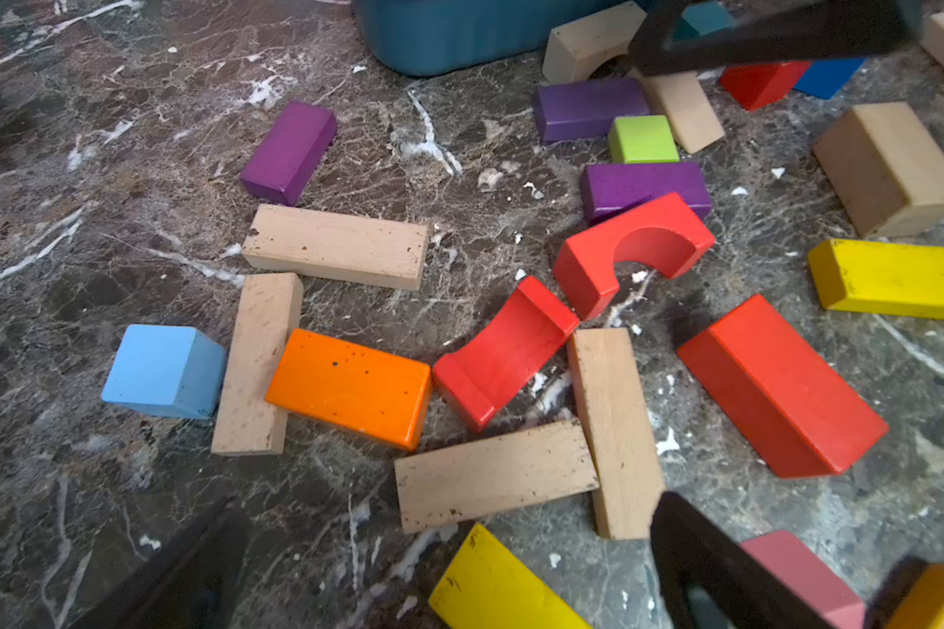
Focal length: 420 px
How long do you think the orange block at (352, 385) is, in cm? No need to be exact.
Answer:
6 centimetres
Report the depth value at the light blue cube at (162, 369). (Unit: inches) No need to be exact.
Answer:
6 inches
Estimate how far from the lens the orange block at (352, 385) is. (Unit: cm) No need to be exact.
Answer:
16 centimetres
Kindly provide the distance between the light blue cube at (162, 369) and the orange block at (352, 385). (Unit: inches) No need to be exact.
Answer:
3 inches
